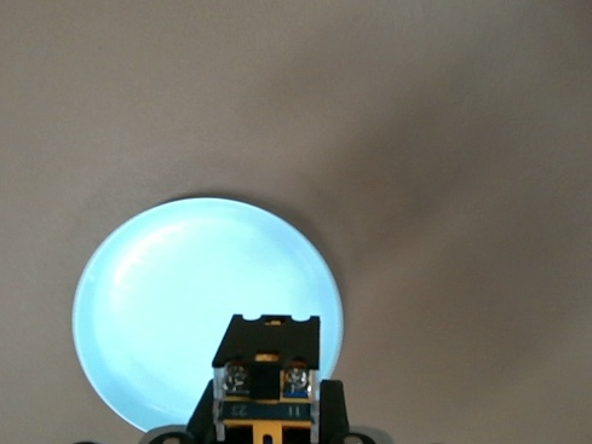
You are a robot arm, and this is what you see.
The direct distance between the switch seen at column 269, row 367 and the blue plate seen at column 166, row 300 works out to 9 in.
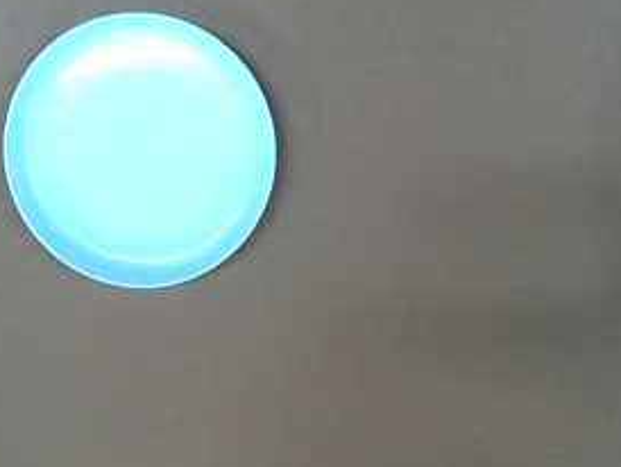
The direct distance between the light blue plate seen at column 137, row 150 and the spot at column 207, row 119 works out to 2 in.
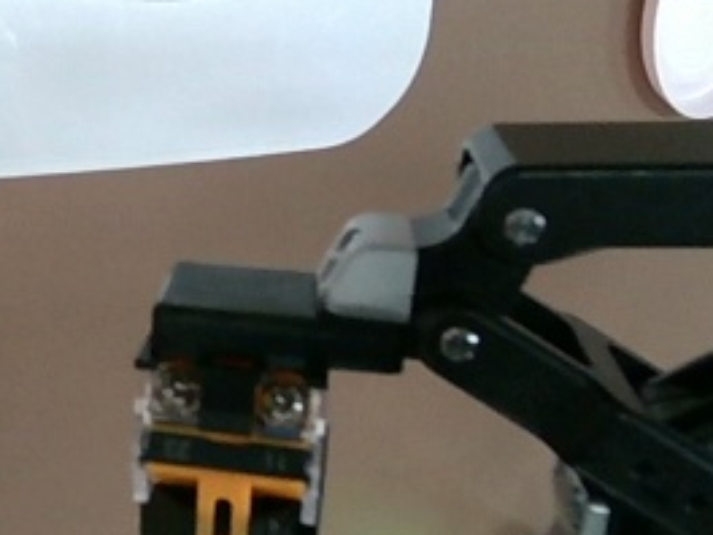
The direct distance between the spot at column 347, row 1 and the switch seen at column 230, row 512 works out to 14 in.
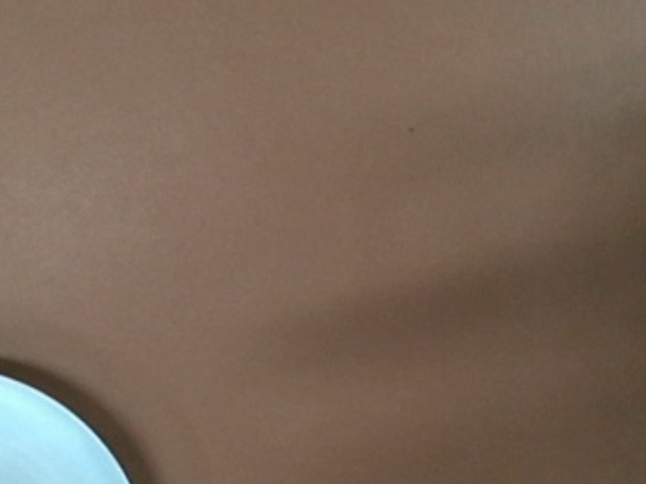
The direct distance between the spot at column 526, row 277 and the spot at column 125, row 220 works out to 7 in.
